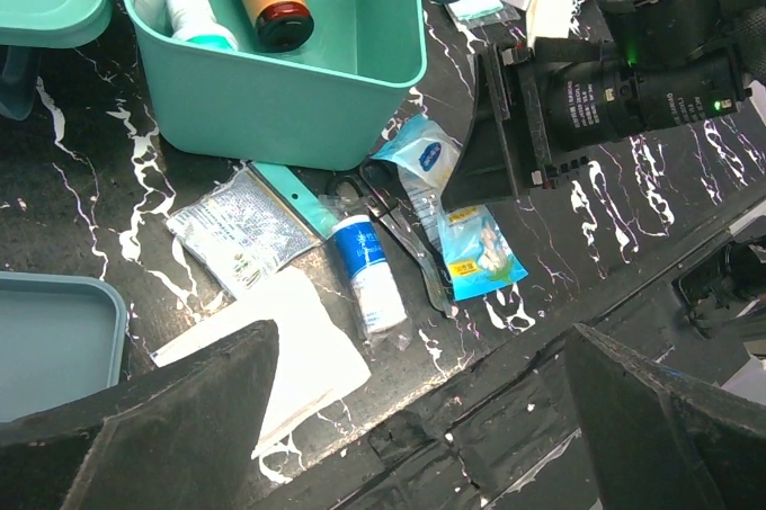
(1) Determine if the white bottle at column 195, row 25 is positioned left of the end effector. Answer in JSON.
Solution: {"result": true}
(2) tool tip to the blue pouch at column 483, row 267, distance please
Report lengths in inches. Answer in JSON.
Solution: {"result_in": 10}
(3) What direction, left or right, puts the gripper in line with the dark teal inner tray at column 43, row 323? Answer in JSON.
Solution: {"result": "left"}
